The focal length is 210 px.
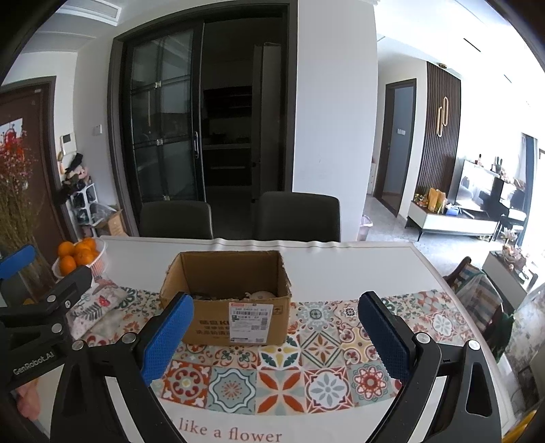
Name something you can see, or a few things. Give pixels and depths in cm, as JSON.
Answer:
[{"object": "low white cabinet", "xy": [453, 222], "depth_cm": 204.1}, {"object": "dark slatted wall panel", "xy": [439, 126], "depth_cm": 176.5}, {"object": "white table", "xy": [358, 269], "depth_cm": 64.4}, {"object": "white wall", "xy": [336, 112], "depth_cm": 125.2}, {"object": "pale tiled floor", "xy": [385, 228], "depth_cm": 250.9}, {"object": "bright patterned tile runner", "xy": [279, 382], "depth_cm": 33.6}]

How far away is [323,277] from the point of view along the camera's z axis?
0.613m

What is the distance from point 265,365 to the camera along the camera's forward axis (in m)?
0.369

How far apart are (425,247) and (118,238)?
290.0 cm

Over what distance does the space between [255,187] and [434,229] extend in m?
2.240

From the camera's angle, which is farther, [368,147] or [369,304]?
[368,147]

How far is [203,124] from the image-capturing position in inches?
119.37

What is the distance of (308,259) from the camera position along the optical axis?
2.262 feet

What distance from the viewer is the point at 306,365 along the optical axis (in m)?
0.368

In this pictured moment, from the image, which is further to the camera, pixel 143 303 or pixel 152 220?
pixel 152 220

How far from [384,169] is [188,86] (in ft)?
11.076

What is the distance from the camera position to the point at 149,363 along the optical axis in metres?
0.060

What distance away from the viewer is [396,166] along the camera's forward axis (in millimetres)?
3250

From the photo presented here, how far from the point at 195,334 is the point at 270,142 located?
1532mm

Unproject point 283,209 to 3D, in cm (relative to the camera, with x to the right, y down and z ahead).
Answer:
(3.8, -11.2, 92.8)

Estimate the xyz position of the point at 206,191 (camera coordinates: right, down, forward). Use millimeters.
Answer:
(-1172, -748, 3415)

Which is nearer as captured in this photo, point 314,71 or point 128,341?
point 128,341

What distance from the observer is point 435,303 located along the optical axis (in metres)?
0.483
